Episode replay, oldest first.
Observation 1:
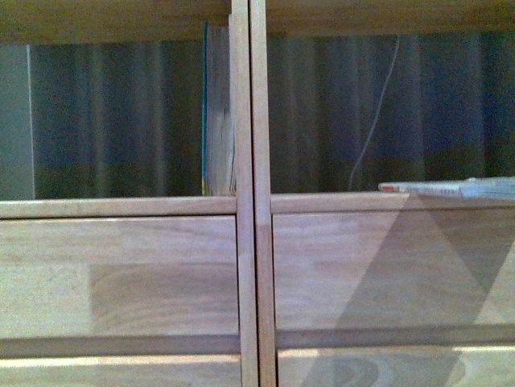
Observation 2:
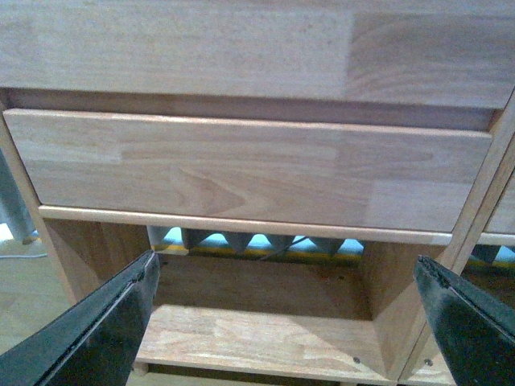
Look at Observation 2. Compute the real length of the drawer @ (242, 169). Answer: 541 mm
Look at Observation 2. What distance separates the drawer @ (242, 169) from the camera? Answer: 379 mm
